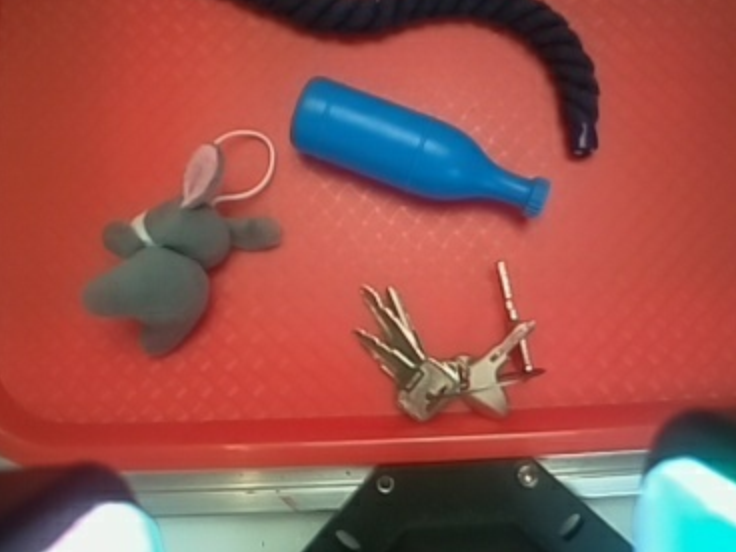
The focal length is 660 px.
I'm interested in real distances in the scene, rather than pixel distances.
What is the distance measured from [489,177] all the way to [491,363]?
7.9 centimetres

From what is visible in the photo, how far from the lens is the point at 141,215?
29.3cm

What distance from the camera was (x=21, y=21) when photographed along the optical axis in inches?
12.39

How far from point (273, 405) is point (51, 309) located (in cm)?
11.0

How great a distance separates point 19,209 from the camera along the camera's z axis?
30.6cm

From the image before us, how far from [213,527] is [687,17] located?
319mm

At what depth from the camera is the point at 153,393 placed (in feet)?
0.971

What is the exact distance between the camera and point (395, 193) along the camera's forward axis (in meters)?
0.298

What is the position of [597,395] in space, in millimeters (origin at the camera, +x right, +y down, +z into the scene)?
(101, 53, 285)

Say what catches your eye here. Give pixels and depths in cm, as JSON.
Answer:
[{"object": "red tray", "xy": [403, 67], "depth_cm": 30.3}, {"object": "grey plush rabbit", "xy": [165, 275], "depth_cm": 27.7}, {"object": "silver keys", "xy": [425, 389], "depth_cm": 28.0}, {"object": "blue bottle", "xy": [415, 149], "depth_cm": 27.1}]

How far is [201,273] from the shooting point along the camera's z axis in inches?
11.30

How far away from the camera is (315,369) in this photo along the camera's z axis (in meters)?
0.293

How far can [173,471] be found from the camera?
292mm

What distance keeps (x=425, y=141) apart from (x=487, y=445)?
129 mm

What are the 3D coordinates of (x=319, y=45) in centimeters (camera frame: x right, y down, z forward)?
(-2.3, -10.7, 30.6)
